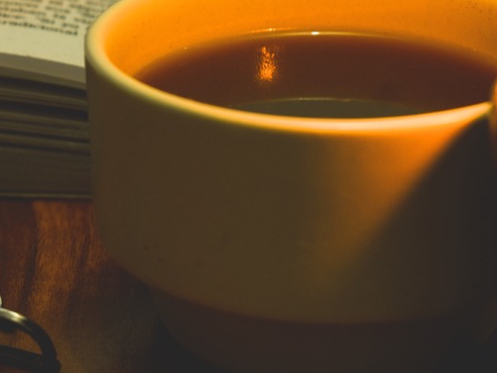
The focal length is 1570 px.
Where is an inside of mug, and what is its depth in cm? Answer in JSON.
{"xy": [327, 11], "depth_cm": 33.4}
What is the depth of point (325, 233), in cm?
27.2
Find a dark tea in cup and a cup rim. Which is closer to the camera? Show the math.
Dark tea in cup: pixel (327, 74), depth ≈ 32.6 cm
Cup rim: pixel (298, 122), depth ≈ 26.7 cm
Depths: 26.7 < 32.6
Answer: cup rim
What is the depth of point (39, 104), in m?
0.391
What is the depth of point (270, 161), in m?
0.269
